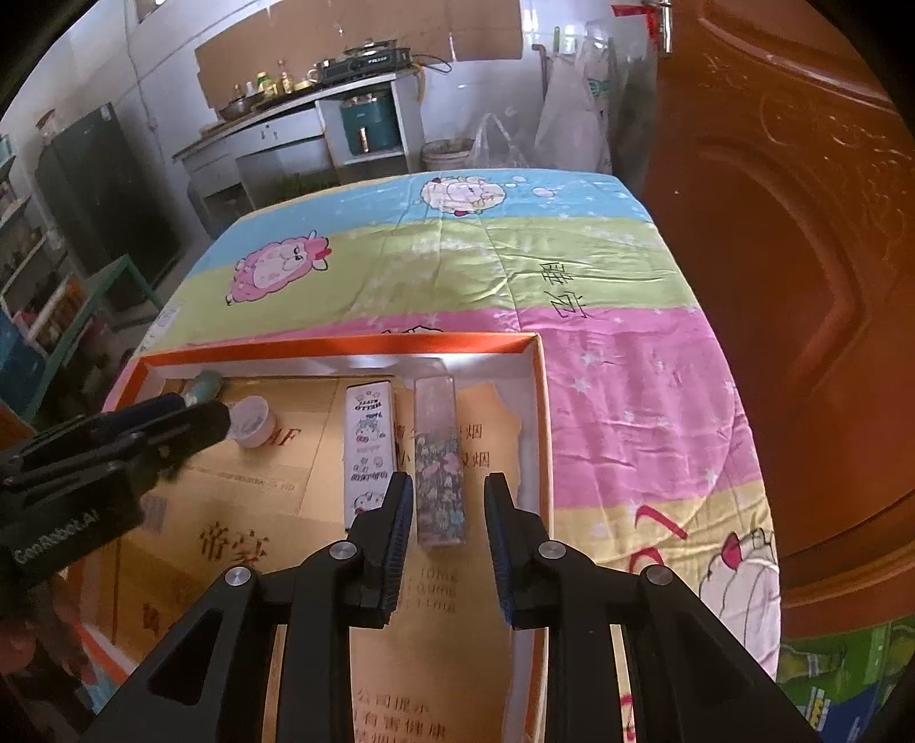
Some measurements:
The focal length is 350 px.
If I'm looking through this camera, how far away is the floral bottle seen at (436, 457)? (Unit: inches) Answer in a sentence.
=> The floral bottle seen at (436, 457) is at a depth of 5.7 inches.
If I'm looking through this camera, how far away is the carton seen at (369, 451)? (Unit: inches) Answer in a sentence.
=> The carton seen at (369, 451) is at a depth of 6.2 inches.
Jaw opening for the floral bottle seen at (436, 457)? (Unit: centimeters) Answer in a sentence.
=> For the floral bottle seen at (436, 457), the width is 2.0 centimeters.
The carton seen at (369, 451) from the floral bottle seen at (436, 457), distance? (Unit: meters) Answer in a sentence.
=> Going straight from the carton seen at (369, 451) to the floral bottle seen at (436, 457) covers 0.034 meters.
